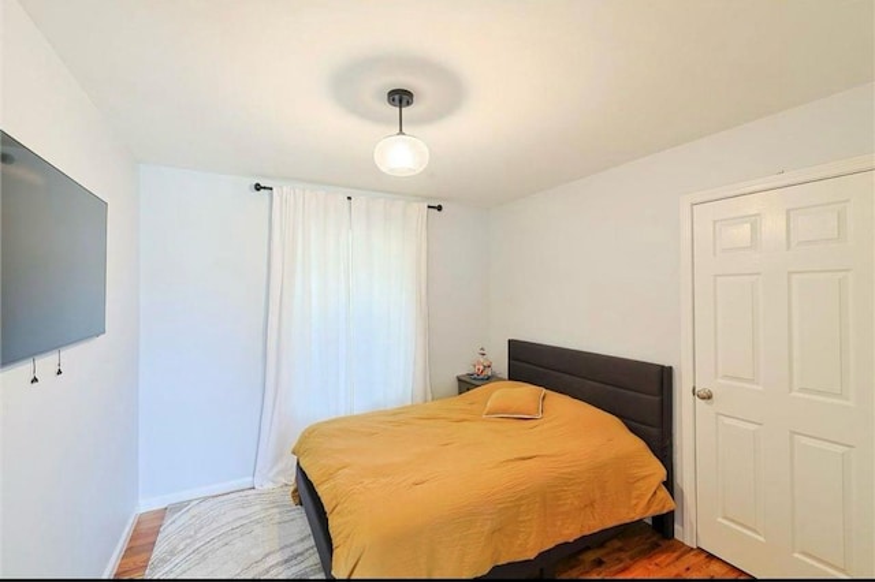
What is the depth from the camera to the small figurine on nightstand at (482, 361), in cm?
393.4
